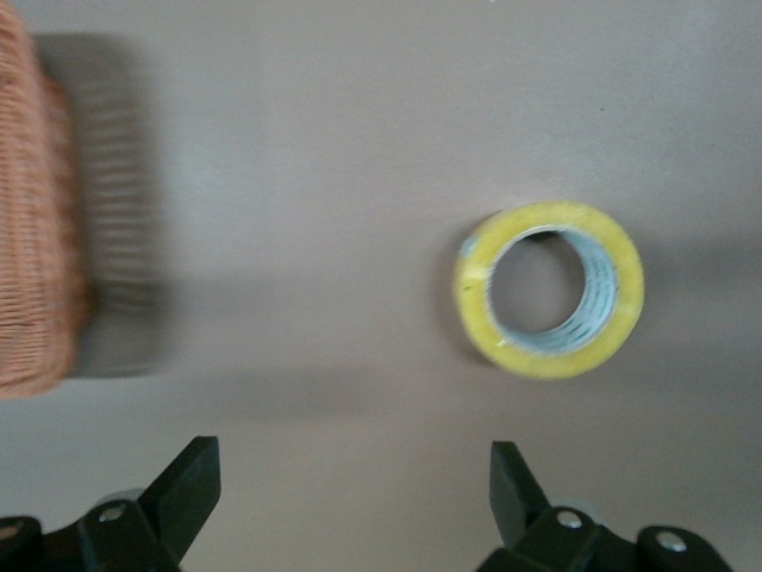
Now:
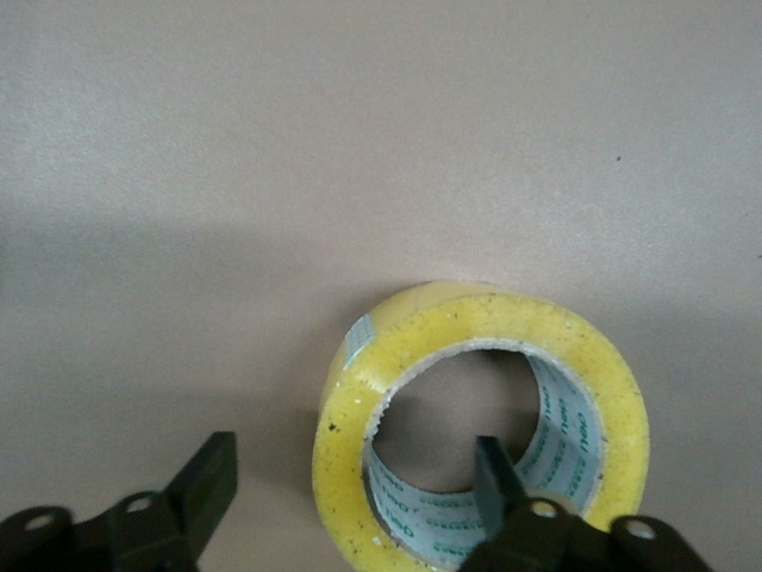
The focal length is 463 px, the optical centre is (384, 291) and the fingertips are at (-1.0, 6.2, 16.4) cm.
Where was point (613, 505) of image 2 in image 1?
[627, 304]
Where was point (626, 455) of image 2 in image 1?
[629, 274]
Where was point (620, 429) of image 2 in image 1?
[623, 260]
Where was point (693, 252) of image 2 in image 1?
[665, 153]
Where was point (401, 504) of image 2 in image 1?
[512, 335]
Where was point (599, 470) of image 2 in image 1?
[616, 285]
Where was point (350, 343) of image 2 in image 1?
[465, 251]
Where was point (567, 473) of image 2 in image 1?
[602, 296]
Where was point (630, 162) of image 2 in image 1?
[610, 109]
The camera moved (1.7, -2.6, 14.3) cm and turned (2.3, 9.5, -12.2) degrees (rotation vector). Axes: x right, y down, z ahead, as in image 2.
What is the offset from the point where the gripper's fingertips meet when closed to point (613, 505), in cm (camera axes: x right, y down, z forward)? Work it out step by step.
Same point in image 1: (627, 304)
Lens distortion: small
Without the rotation = (627, 304) rotated by (-2.3, -9.5, 12.2) degrees = (528, 361)
Parallax in y = 361 − 505 = -144 px
Pixels from centre = 361 − 291 = 70 px
Depth = (focal length × move down − pixels from centre × move ahead) ÷ parallax = (463 × (-2.6) − 70 × 14.3) ÷ (-144) = (-1203.8 − 1001) ÷ (-144) = -2204.8 ÷ (-144) = 15.3 cm
Right of the camera ≈ 7.7 cm
Down from the camera ≈ 7.2 cm
Offset = (right, down, depth) − fingertips = (7.7, 7.2, 15.3) − (-1.0, 6.2, 16.4) = (8.7, 1.0, -1.1) cm
Between the fingers? no
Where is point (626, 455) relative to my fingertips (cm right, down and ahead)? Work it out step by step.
Same point in image 1: (629, 274)
Lens distortion: small
Without the rotation = (629, 274) rotated by (-2.3, -9.5, 12.2) degrees = (535, 334)
Parallax in y = 334 − 455 = -121 px
Pixels from centre = 334 − 291 = 43 px
Depth = (focal length × move down − pixels from centre × move ahead) ÷ parallax = (463 × (-2.6) − 43 × 14.3) ÷ (-121) = (-1203.8 − 614.9) ÷ (-121) = -1818.7 ÷ (-121) = 15.0 cm
Right of the camera = (x − centre x) × depth ÷ focal length = (626 − 384) × 15.0 ÷ 463 = 7.8 cm
Down from the camera = (y − centre y) × depth ÷ focal length = (455 − 291) × 15.0 ÷ 463 = 5.3 cm
Offset = (right, down, depth) − fingertips = (7.8, 5.3, 15.0) − (-1.0, 6.2, 16.4) = (8.8, -0.9, -1.4) cm
Between the fingers? no
